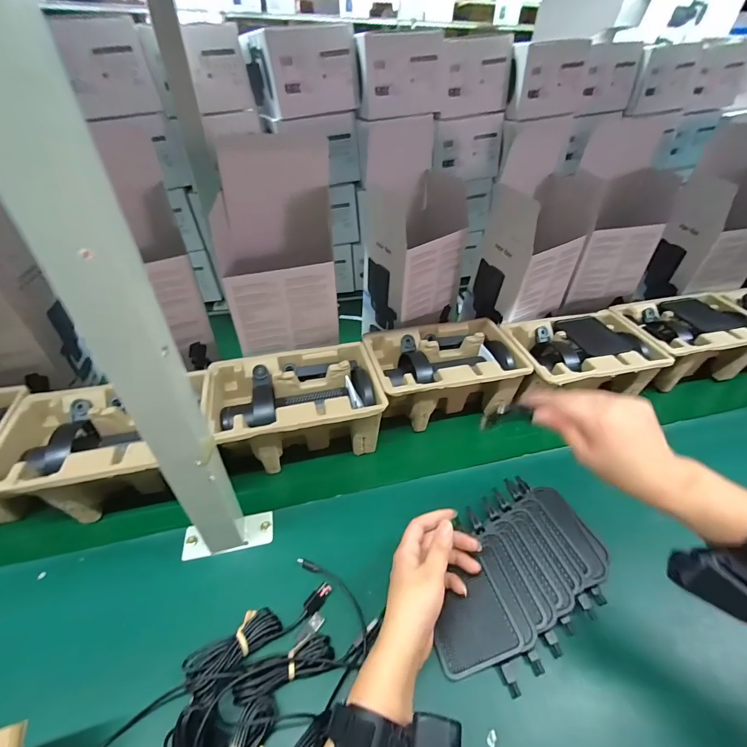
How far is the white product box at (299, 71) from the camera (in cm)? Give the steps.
Edges: (247, 68), (357, 68)
Real size ≈ 19.5 cm
Size in pixels = 357 − 247 = 110 px
Focal length ≈ 370 px
Depth = focal length × real size / size in pixels = 370 × 19.5 / 110 = 65.6 cm
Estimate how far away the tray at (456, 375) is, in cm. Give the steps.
Edges: (384, 415), (532, 371)
Real size ≈ 24.9 cm
Size in pixels = √((532 − 384)² + (415 − 371)²) = 154 px
Depth = focal length × real size / size in pixels = 370 × 24.9 / 154 = 59.8 cm
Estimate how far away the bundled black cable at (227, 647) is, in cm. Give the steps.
Edges: (185, 683), (276, 614)
Real size ≈ 10.8 cm
Size in pixels = √((276 − 185)² + (683 − 614)²) = 114 px
Depth = focal length × real size / size in pixels = 370 × 10.8 / 114 = 35.1 cm
